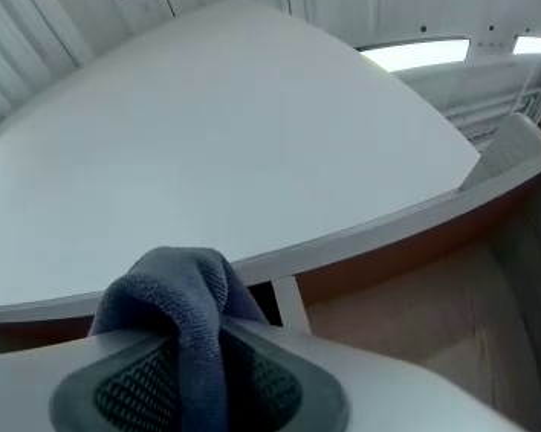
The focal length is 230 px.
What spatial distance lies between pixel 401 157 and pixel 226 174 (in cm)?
24.4

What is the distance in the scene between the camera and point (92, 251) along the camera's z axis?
0.284 metres

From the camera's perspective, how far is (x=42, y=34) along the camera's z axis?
0.713m

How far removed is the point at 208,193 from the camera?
313 millimetres

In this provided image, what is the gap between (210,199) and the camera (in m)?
0.307

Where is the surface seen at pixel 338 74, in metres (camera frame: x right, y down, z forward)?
(0.147, -0.277, 0.427)

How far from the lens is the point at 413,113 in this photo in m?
0.350

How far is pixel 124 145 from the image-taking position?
40.3 cm

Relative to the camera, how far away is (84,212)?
32.6cm

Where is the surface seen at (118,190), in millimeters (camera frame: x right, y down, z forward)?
(-261, -45, 341)

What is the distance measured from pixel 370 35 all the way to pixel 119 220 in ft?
6.520

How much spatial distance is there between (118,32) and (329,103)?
1.452 meters

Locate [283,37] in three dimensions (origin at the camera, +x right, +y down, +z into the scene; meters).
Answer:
(0.061, -0.491, 0.557)

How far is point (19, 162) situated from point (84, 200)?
0.546 m

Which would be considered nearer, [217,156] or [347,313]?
[347,313]

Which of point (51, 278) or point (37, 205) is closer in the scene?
point (51, 278)

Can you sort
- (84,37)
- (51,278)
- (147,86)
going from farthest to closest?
(84,37) > (147,86) > (51,278)

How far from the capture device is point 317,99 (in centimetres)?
38.9

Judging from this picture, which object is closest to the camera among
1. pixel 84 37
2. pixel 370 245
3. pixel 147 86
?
pixel 370 245

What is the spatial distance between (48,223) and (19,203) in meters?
0.216

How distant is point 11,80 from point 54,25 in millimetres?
561

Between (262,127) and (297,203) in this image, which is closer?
(297,203)

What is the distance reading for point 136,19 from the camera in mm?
949
